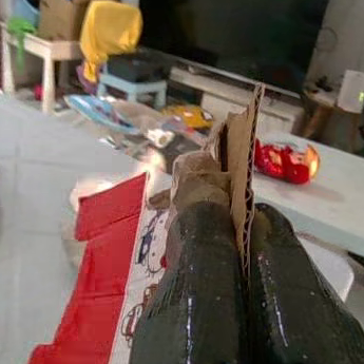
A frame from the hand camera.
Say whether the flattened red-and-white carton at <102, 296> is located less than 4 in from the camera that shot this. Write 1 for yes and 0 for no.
0
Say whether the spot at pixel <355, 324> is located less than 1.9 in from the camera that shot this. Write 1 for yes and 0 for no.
0
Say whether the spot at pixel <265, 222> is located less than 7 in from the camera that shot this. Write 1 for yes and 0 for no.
1
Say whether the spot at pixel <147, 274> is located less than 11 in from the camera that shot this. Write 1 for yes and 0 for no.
1
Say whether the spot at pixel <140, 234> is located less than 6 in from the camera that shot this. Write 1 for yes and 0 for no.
0
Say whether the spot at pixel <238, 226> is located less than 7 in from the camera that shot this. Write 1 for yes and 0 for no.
1
